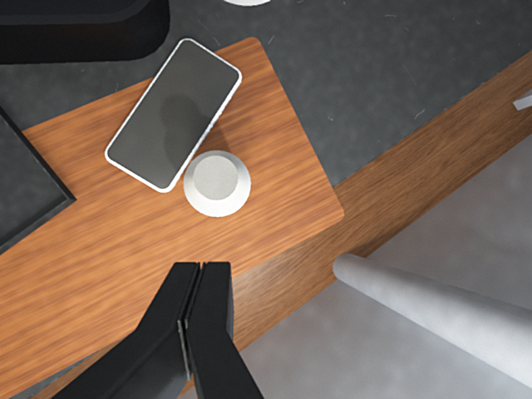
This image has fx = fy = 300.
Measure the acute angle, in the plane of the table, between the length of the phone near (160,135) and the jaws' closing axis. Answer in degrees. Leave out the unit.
58
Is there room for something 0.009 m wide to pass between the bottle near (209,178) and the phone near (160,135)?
yes
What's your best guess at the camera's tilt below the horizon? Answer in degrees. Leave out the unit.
82
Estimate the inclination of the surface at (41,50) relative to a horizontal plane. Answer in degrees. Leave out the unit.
90
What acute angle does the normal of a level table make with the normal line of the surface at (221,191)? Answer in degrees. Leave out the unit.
0
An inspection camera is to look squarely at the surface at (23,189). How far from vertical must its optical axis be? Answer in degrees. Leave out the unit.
0
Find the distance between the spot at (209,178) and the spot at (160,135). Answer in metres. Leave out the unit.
0.129
